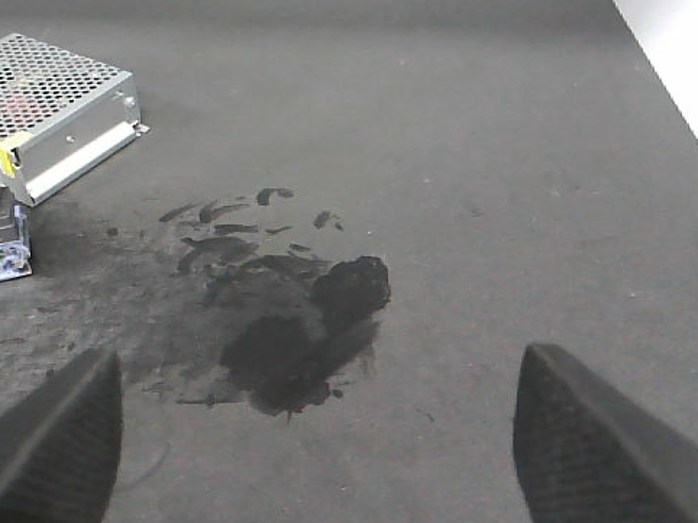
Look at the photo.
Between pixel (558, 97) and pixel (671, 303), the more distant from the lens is pixel (558, 97).
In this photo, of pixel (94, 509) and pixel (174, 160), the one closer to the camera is pixel (94, 509).
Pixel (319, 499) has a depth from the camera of 28 cm.
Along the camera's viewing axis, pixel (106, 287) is 36 cm out.
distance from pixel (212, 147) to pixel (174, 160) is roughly 3 cm
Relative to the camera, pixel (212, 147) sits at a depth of 45 cm.
